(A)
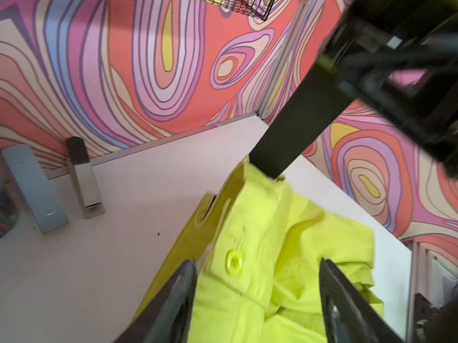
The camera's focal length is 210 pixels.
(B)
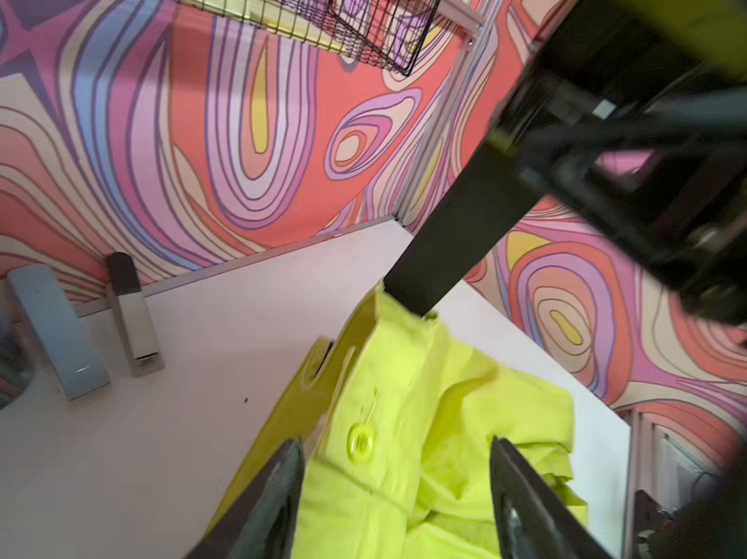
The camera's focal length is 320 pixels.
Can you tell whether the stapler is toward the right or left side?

left

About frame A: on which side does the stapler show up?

left

